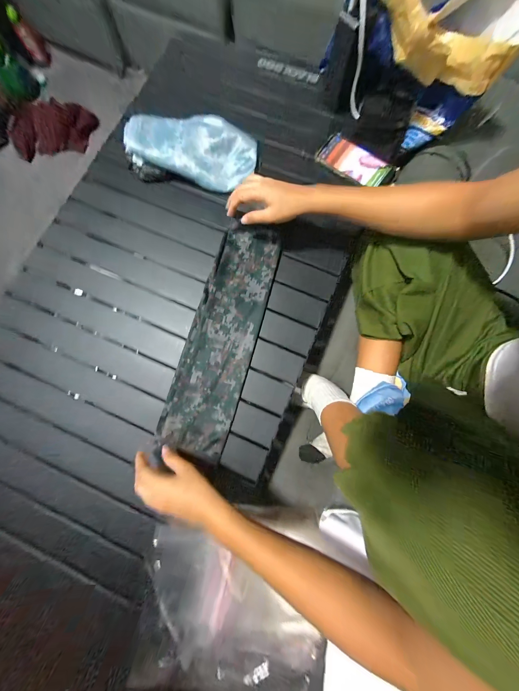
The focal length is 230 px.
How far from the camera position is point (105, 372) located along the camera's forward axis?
0.431 m

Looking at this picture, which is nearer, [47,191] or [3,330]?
[3,330]

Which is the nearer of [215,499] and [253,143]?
[215,499]

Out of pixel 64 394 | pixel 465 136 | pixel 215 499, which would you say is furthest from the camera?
pixel 465 136

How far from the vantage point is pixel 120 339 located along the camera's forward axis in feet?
1.444

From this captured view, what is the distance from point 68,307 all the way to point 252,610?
613 mm

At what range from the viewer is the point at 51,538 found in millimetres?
367

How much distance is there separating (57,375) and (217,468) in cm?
34.3

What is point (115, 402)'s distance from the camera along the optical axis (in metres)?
0.425

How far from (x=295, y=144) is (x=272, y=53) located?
1.644 feet

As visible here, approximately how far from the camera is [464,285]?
35.7 centimetres

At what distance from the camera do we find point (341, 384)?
483mm

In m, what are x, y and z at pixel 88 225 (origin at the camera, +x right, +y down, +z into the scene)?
(-0.356, -0.251, 0.482)

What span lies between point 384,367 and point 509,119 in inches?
25.98

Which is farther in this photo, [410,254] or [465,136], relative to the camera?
[465,136]

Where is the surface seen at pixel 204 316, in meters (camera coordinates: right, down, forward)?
(-0.102, -0.054, 0.434)

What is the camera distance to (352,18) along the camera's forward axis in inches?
15.59

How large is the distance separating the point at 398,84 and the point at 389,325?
508 mm

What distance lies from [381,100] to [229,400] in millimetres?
709

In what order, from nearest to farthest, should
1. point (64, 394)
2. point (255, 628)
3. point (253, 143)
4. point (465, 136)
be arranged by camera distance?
1. point (255, 628)
2. point (64, 394)
3. point (253, 143)
4. point (465, 136)

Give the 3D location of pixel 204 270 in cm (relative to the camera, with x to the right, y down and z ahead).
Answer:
(-10.9, -14.8, 45.9)

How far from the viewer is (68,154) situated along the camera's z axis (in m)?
1.153

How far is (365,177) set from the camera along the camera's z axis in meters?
0.486
